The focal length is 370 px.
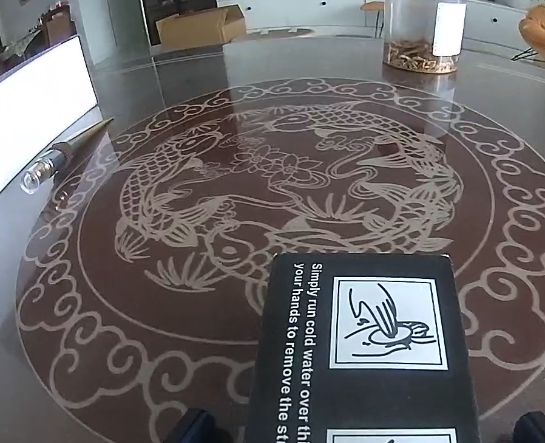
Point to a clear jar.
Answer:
(423, 18)

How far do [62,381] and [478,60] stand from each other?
496 mm

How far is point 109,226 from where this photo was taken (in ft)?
0.698

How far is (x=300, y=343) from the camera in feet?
0.301

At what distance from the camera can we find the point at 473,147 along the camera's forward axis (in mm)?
218

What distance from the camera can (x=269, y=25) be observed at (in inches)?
106.80

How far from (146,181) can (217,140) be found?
59 millimetres

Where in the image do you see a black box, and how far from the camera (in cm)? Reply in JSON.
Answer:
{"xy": [366, 426], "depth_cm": 7.2}

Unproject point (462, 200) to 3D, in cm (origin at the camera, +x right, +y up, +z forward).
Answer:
(9.7, 1.4, 17.7)

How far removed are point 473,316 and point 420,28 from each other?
31.2 cm

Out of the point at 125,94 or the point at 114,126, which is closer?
the point at 114,126

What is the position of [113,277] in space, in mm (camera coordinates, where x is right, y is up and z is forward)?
(-82, -24, 177)

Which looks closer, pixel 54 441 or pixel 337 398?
pixel 337 398

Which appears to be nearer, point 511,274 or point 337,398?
point 337,398

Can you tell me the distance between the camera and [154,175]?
0.245m

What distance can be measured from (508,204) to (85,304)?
0.224 m

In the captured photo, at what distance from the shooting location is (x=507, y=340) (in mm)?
113

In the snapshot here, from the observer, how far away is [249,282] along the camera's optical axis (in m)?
0.157

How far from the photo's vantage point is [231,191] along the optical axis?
21.3 cm
